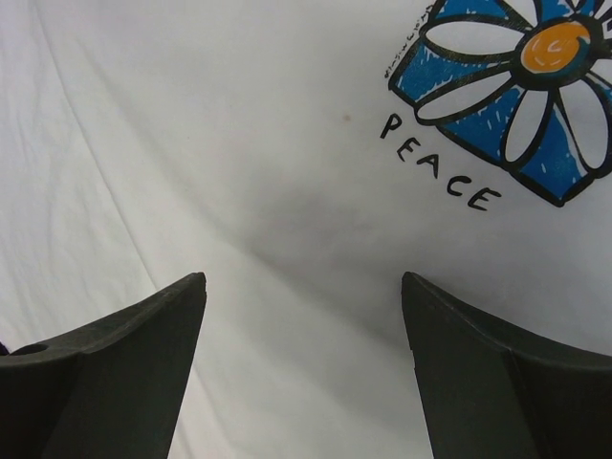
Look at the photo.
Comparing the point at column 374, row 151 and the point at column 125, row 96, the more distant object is the point at column 125, row 96.
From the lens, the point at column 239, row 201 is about 18.4 cm away.
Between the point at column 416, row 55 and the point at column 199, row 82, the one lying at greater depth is the point at column 199, row 82.
